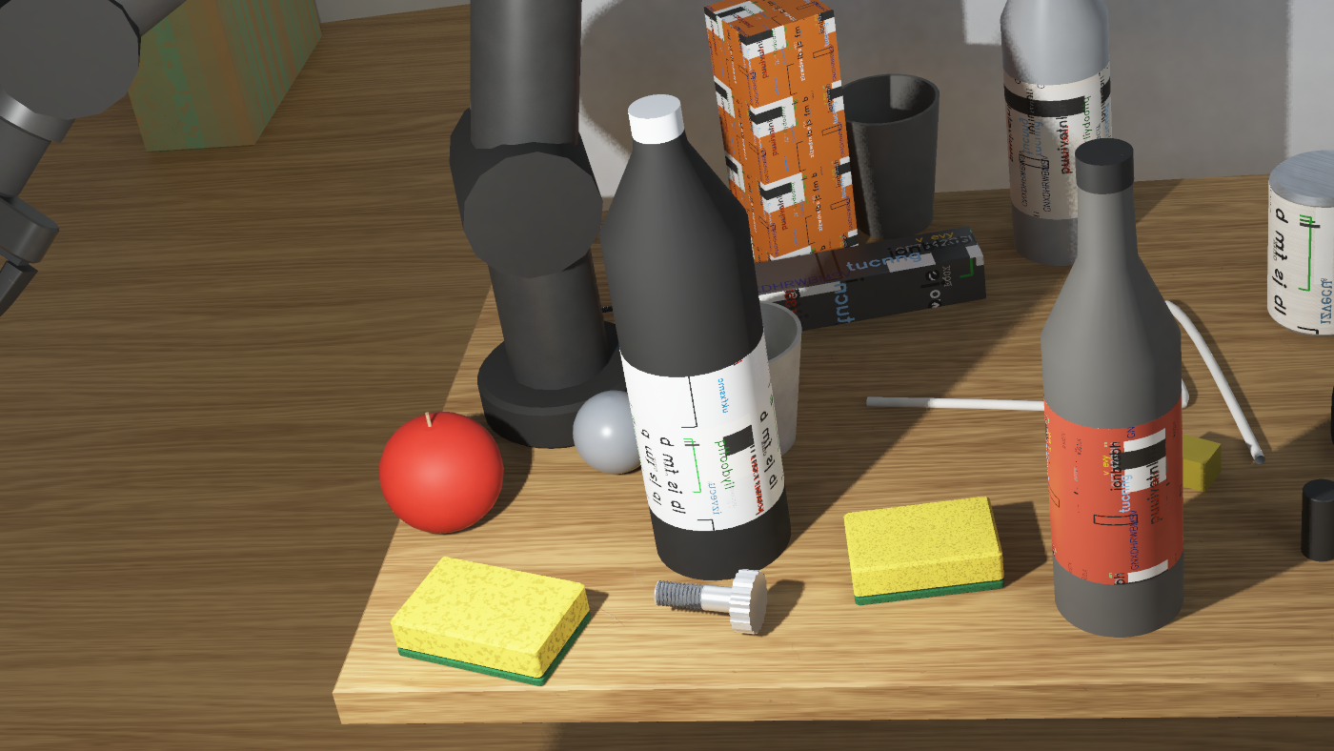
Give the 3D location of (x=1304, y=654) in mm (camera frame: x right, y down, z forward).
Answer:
(363, 159, 1220)

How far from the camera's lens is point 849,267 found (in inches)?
61.75

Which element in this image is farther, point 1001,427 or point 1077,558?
point 1001,427

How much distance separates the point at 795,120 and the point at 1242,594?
50.6 cm

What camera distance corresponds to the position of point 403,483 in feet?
4.56

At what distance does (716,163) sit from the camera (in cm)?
191.4

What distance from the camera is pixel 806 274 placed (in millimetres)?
1569

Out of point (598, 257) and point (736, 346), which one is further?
point (598, 257)

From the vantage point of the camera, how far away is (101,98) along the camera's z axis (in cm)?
137.0

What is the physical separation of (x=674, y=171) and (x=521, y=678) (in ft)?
1.05

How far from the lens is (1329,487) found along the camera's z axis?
4.158 feet

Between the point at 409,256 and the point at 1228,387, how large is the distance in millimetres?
1741

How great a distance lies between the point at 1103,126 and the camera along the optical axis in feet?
5.09

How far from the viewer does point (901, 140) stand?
1609 mm

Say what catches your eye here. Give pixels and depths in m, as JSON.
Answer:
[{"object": "sponge", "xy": [923, 551], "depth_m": 1.300}, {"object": "box", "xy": [783, 123], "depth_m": 1.575}]

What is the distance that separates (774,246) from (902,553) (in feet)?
1.27

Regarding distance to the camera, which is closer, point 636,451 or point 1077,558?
point 1077,558

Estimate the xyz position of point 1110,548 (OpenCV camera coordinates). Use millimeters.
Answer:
(252, 98, 1217)
